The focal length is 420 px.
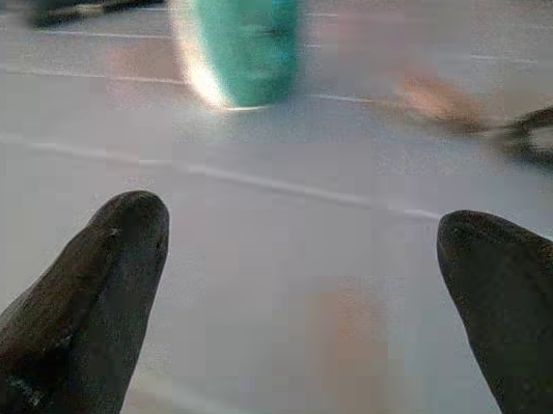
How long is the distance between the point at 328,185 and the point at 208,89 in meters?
0.103

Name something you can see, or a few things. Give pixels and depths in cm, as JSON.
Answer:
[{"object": "mug", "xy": [236, 27], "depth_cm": 22.1}]

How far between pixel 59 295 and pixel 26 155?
215mm

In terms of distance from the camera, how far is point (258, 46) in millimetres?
230

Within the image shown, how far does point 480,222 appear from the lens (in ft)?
0.299

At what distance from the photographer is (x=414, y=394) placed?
0.398 feet

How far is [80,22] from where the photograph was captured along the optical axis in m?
0.494

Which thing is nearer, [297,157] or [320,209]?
[320,209]

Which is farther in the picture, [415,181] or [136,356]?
[415,181]

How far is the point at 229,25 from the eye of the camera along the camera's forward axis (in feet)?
0.724

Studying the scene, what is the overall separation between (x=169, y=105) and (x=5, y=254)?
145 millimetres

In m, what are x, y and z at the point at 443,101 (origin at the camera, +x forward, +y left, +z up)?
(0.228, -0.091, 0.058)

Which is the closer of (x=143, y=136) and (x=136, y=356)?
(x=136, y=356)

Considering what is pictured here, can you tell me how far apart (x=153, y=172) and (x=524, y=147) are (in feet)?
0.611

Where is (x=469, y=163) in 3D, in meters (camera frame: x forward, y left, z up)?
(0.212, -0.097, 0.022)

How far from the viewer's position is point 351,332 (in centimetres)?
13.9

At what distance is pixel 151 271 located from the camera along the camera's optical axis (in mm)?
91

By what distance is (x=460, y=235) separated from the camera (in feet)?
0.310
